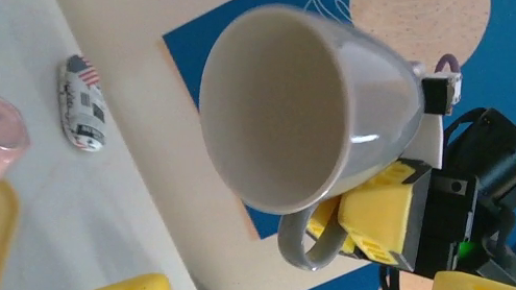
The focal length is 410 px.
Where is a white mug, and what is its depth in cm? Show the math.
Location: (311, 104)
Edges: (205, 67), (371, 176)
Size in the image = sqrt((371 - 205)^2 + (176 - 67)^2) = 199 px
True size ≈ 8.6 cm
Depth = focal length * true size / size in the image = 410 * 8.6 / 199 = 17.7 cm
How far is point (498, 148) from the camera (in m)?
0.301
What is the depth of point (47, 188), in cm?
48.9
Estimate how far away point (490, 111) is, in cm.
31.1
